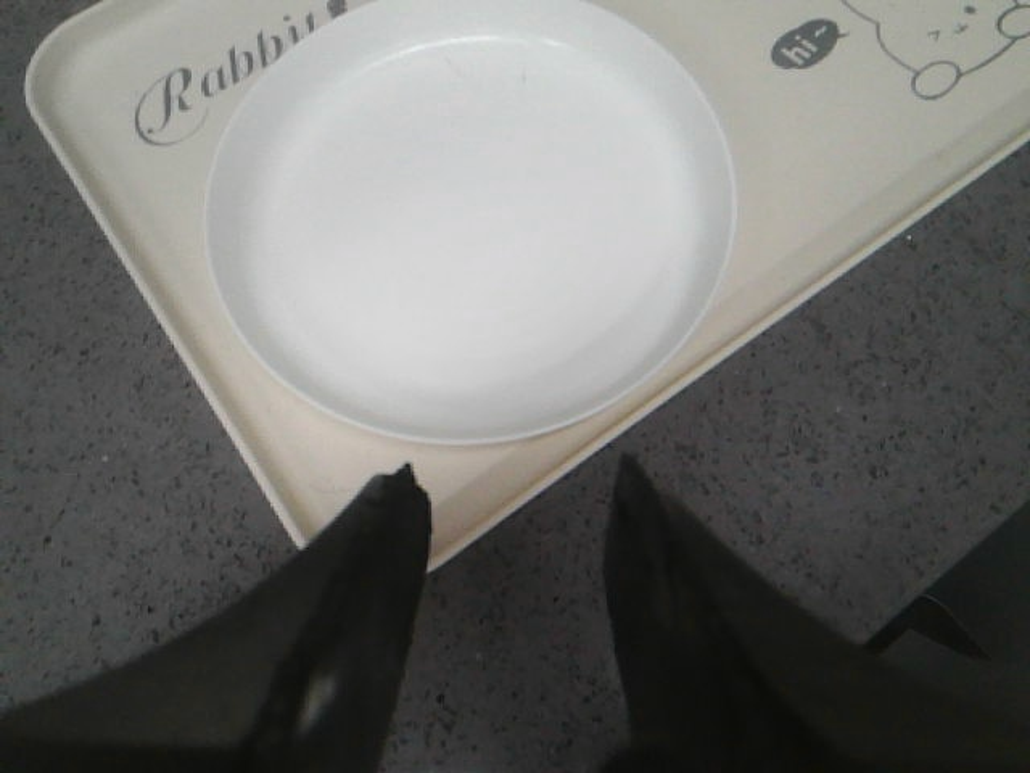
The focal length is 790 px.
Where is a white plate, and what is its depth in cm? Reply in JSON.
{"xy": [470, 197], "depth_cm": 29.7}
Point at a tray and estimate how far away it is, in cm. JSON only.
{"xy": [853, 129], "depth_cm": 30.2}
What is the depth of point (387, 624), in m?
0.10
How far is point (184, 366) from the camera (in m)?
0.28
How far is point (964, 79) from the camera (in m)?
0.31
